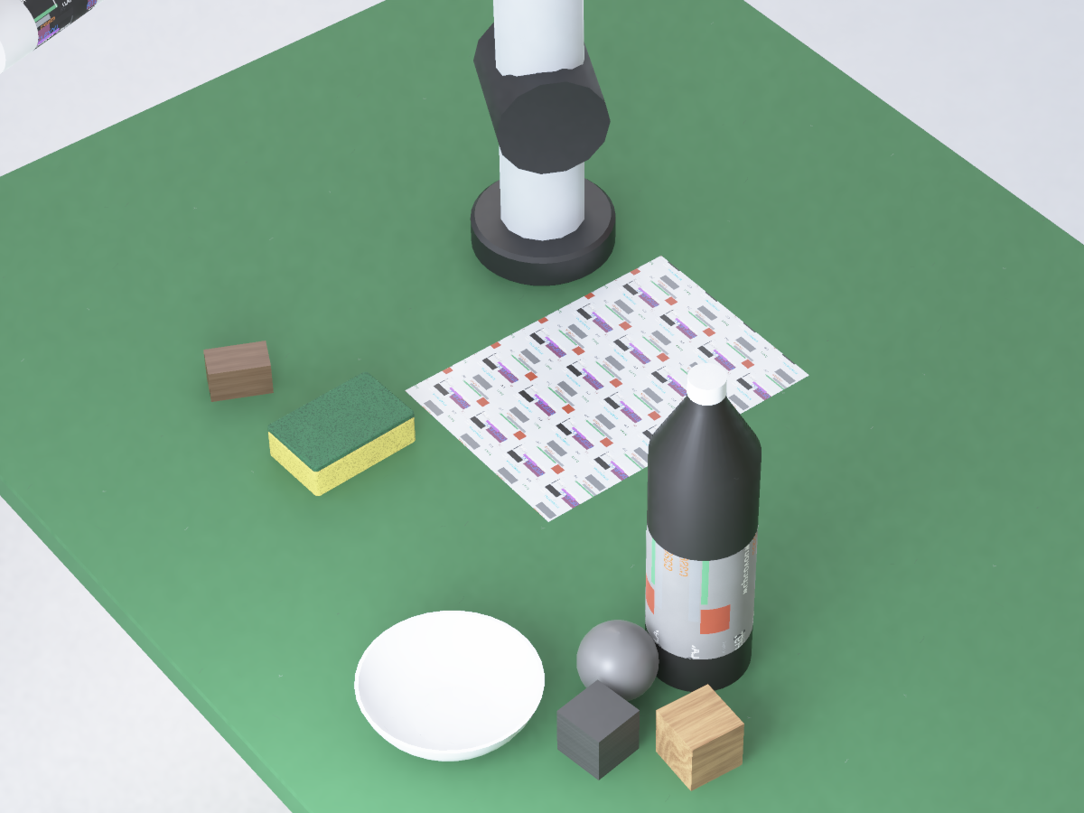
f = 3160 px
- the sponge near [341, 433] camera range: 2.7 meters
- farther from camera (the bowl near [449, 685] vs the spot at pixel [482, 20]): The spot at pixel [482, 20]
- viewer distance to the block near [598, 729]: 2.5 meters
- the bowl near [449, 685] → the spot at pixel [632, 469] length: 0.3 meters
